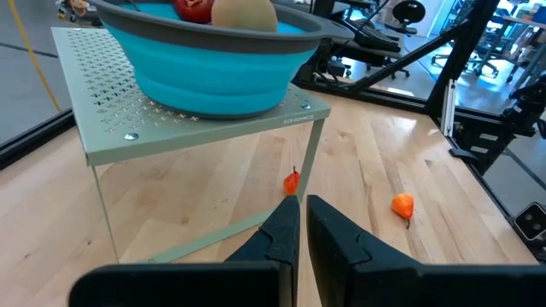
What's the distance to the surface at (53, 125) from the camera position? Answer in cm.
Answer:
Approx. 43.2 centimeters
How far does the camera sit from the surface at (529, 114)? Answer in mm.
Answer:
Approx. 722 millimeters
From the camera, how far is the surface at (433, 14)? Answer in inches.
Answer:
Approx. 155.8 inches
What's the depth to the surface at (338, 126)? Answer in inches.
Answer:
Approx. 24.0 inches
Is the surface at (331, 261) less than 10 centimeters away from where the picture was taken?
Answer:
Yes
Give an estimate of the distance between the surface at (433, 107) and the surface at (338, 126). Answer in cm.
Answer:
Approx. 32.7 centimeters
